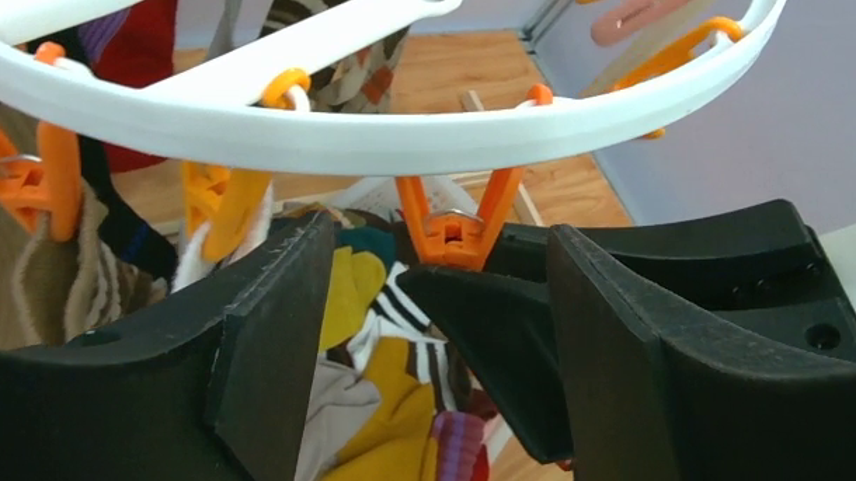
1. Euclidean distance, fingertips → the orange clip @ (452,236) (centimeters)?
3.2 centimeters.
